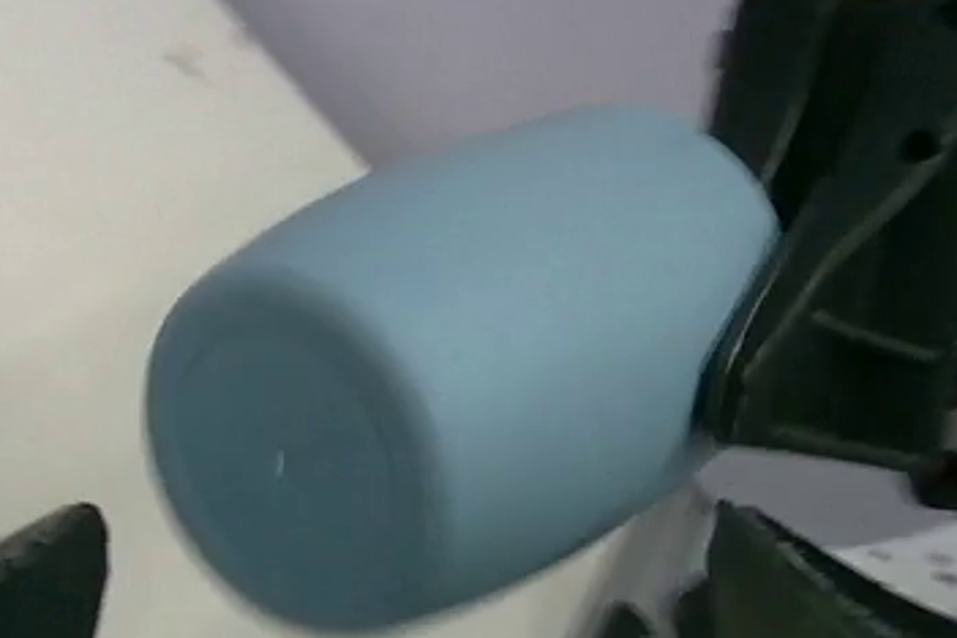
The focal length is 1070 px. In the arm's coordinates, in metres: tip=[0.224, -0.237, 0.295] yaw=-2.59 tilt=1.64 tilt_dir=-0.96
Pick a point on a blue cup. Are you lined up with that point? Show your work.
Blue cup: at (453, 355)
Going straight down, the gripper lands at: (397, 579)
Gap right in the picture ≈ -0.016 m (measured parallel to the ground, though from here the point appears right of the landing spot)
Gap up in the picture ≈ 0.006 m
Picture right, in the arm's axes = (cos(yaw), sin(yaw)) = (cos(-2.59), sin(-2.59)) = (-0.852, -0.524)
Picture up, in the arm's axes = (-sin(yaw), cos(yaw)) = (0.524, -0.852)
Move = gap right · picture right + gap up · picture up = -0.016 · (-0.852, -0.524) + 0.006 · (0.524, -0.852) = (0.017, 0.003) m
Goal = tip + move = (0.224, -0.237) + (0.017, 0.003) = (0.241, -0.234) m
Length of the move = √(0.017² + 0.003²) = 0.017 m
Lined up (within 0.02 m)? 0.017 < 0.02, so yes
